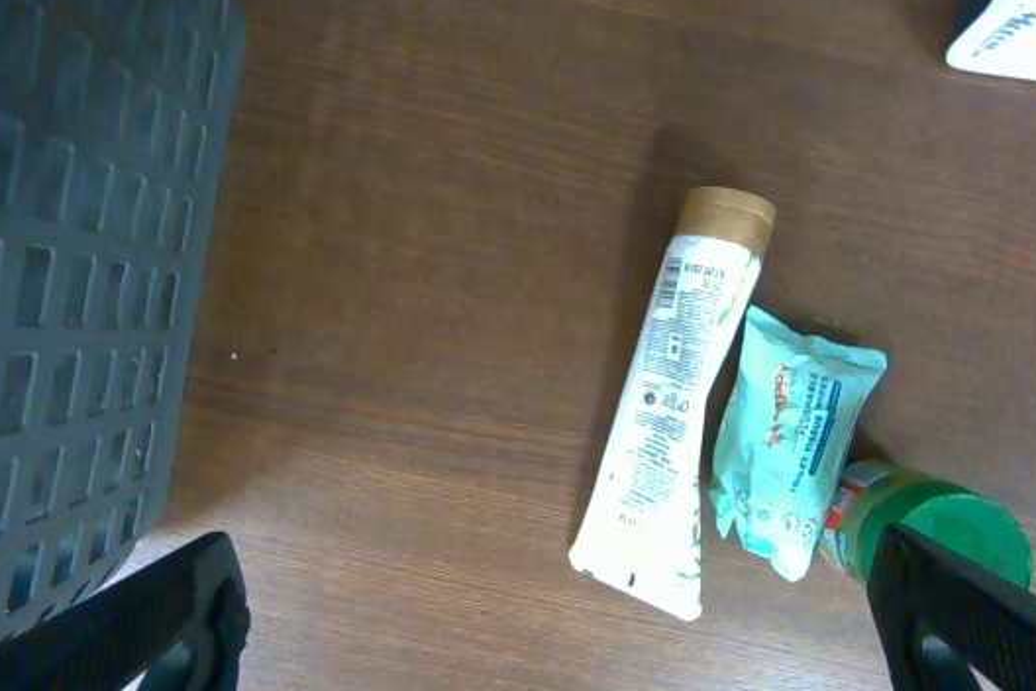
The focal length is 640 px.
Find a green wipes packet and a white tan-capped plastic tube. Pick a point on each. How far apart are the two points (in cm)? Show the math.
Green wipes packet: at (809, 377), depth: about 32.0 cm
White tan-capped plastic tube: at (634, 546), depth: about 32.6 cm
Gap across the image: about 12.3 cm
Depth gap = 32.6 - 32.0 = 0.6 cm
Straight-line distance = sqrt(gap across the image^2 + depth gap^2) = sqrt(12.3^2 + 0.6^2) = 12.3 cm
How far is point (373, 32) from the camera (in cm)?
35.6
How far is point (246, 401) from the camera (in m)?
0.352
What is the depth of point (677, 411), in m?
0.314
